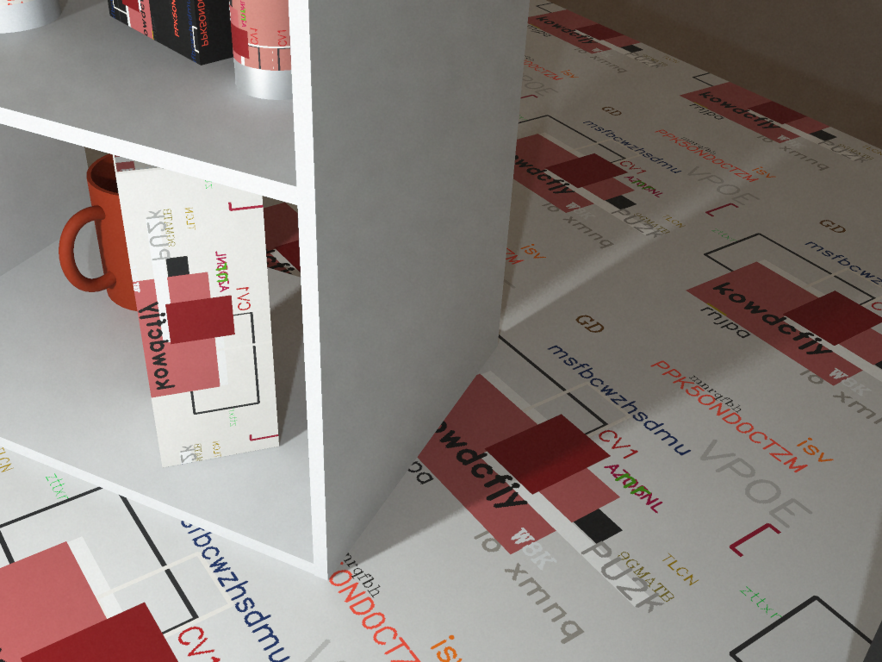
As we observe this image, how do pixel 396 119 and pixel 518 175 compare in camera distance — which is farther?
pixel 518 175

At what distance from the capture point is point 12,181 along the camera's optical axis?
2.518ft

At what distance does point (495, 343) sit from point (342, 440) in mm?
241

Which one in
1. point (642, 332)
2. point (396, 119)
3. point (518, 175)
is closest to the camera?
point (396, 119)

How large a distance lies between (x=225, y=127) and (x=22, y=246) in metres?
0.397

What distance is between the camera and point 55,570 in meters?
0.563

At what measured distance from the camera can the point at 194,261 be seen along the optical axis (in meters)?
0.545

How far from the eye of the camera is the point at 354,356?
511 mm

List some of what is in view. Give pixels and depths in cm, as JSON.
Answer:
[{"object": "box", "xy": [201, 311], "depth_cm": 56.4}]

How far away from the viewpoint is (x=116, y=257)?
730 millimetres

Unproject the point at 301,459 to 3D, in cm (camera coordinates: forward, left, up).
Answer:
(63.1, 8.7, -8.0)

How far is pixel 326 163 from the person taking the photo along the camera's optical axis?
1.398 feet

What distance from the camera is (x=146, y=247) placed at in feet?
1.745

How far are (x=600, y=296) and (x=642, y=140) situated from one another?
0.309m

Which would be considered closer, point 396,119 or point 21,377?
point 396,119

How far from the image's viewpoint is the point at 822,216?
36.91 inches

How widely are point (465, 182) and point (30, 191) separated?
1.274ft

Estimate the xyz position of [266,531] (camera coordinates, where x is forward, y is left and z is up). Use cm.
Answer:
(58.1, 10.0, -11.5)
